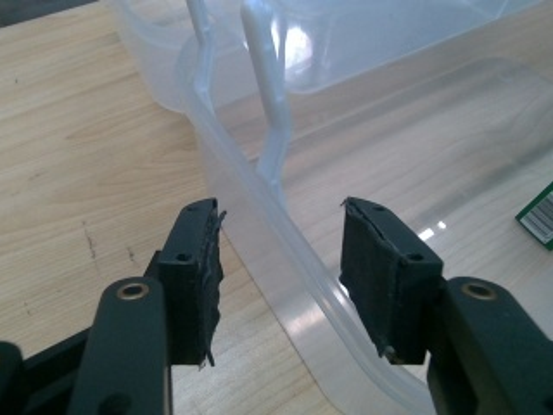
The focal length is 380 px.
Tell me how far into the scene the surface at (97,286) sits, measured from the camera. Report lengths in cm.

21 centimeters.

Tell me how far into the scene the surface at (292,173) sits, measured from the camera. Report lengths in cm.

27 centimeters.

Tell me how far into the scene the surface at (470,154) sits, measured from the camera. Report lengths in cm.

28 centimeters.

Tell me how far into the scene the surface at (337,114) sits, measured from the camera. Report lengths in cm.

30 centimeters.

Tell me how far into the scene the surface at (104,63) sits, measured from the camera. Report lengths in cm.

32 centimeters.

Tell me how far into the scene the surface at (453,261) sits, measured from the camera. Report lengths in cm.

23 centimeters.

